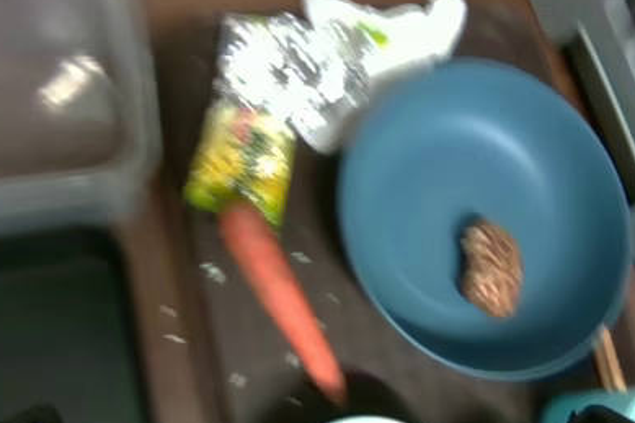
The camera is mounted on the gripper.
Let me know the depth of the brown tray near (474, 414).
About 0.345 m from the camera.

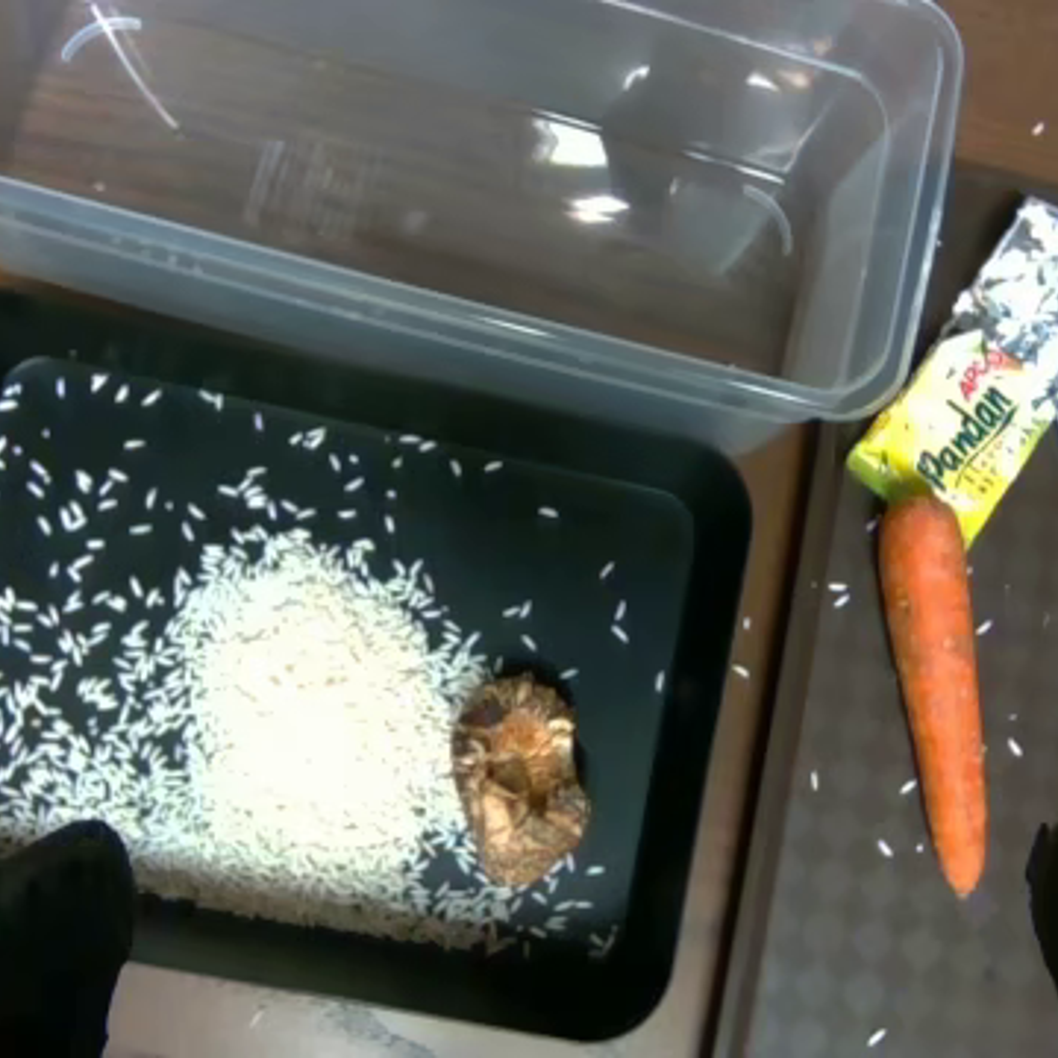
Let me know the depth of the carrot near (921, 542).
About 0.321 m from the camera.

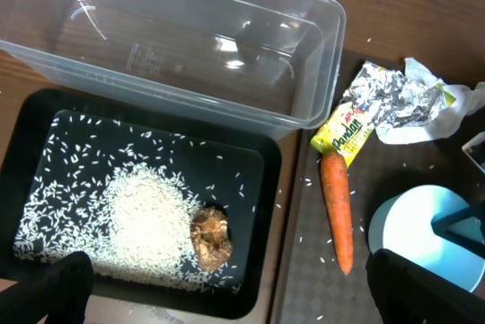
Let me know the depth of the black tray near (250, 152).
About 0.343 m from the camera.

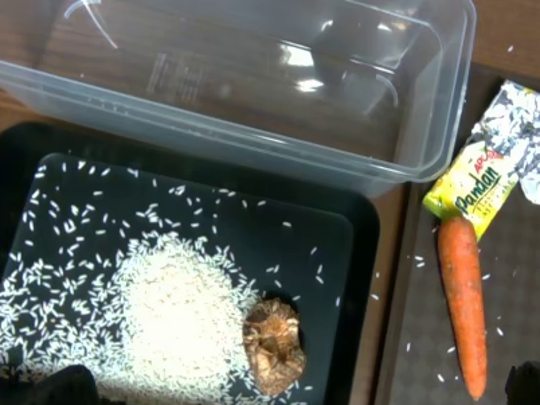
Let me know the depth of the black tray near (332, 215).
About 0.343 m from the camera.

